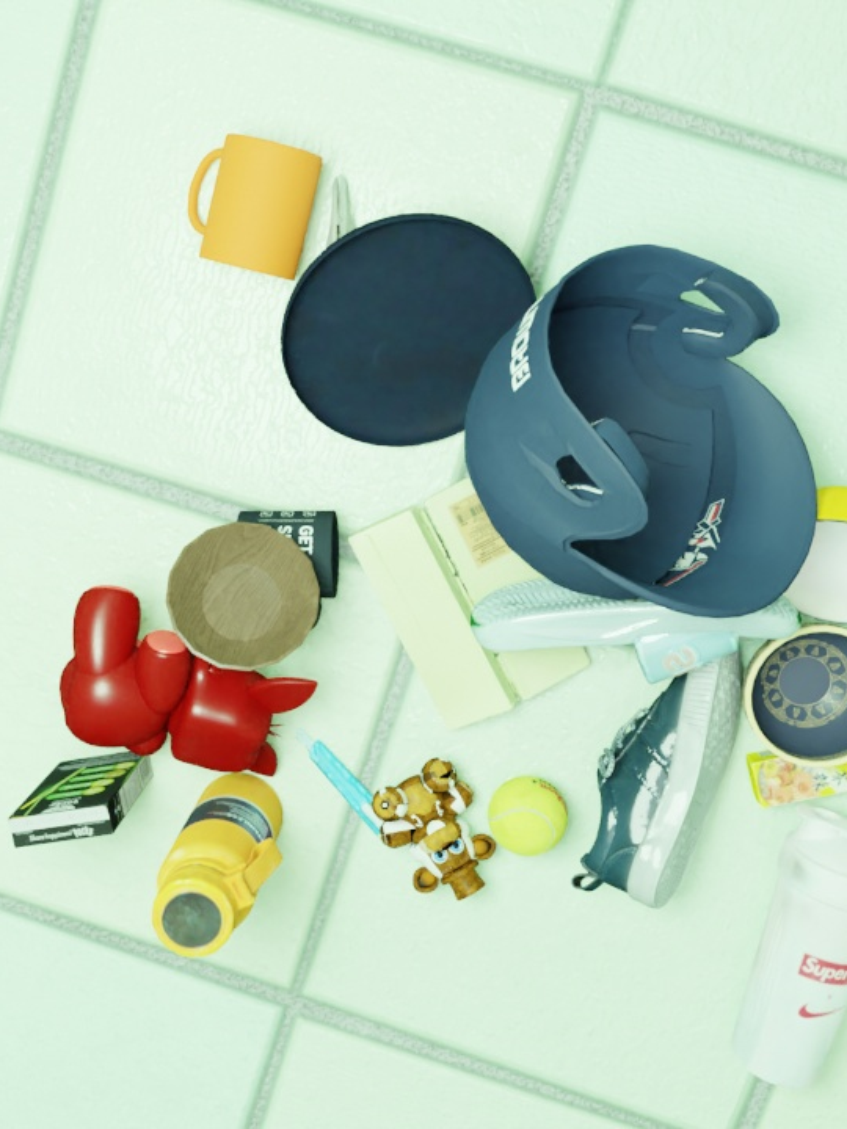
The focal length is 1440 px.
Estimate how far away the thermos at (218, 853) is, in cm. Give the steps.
Edges: (268, 784), (169, 949)
Real span across the view ~ 15.1 cm
Span in pixels = sqrt((268 - 169)**2 + (949 - 784)**2) = 192 px
Distance from the camera = focal length * real span / span in pixels = 1440 * 15.1 / 192 = 113.2 cm
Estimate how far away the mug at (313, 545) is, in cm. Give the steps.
Edges: (243, 510), (334, 597)
Real span across the view ~ 10.2 cm
Span in pixels = sqrt((334 - 243)**2 + (597 - 510)**2) = 126 px
Distance from the camera = focal length * real span / span in pixels = 1440 * 10.2 / 126 = 116.6 cm
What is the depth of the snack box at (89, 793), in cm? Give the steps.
Edges: (17, 806), (145, 787)
Real span across the view ~ 10.6 cm
Span in pixels = sqrt((145 - 17)**2 + (806 - 787)**2) = 129 px
Distance from the camera = focal length * real span / span in pixels = 1440 * 10.6 / 129 = 118.3 cm
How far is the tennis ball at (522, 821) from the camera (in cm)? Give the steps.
Edges: (487, 816), (568, 816)
Real span across the view ~ 6.6 cm
Span in pixels = 568 - 487 = 81 px
Distance from the camera = focal length * real span / span in pixels = 1440 * 6.6 / 81 = 117.3 cm
